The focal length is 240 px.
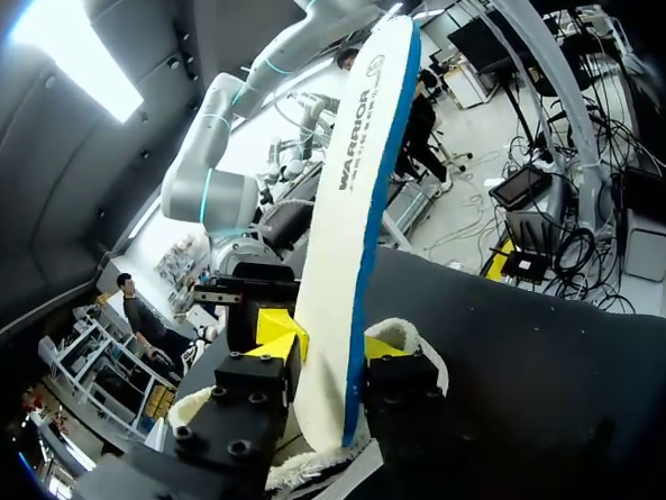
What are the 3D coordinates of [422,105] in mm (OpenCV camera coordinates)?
(750, -1198, 1602)

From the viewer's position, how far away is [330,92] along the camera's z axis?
4024 millimetres

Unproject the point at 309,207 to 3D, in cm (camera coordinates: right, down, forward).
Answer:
(-12.6, -22.9, 125.7)

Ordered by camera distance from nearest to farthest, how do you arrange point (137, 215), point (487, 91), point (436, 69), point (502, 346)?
point (502, 346)
point (487, 91)
point (137, 215)
point (436, 69)

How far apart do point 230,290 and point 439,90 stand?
599.7cm

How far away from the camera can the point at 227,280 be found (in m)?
0.197

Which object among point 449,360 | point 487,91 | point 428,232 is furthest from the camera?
point 487,91

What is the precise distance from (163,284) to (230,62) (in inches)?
171.15

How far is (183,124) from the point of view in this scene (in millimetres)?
3422

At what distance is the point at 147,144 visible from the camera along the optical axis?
296.8cm

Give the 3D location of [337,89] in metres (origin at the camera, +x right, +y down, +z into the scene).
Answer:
(0.108, -3.267, 4.039)

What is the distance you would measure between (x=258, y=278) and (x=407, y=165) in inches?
85.04

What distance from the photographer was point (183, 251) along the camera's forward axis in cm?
385.8

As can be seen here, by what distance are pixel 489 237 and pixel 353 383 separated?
1.387 m

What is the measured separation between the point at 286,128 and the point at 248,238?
4213mm

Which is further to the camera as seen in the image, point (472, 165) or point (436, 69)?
point (436, 69)

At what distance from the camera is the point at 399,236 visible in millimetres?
1590

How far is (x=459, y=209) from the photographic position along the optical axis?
4.986 ft

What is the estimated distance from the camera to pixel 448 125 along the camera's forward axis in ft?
9.491

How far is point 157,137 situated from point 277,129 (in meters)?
2.323

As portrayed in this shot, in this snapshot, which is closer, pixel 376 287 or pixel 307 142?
pixel 376 287

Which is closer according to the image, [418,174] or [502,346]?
[502,346]

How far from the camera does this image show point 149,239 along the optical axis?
3.656m
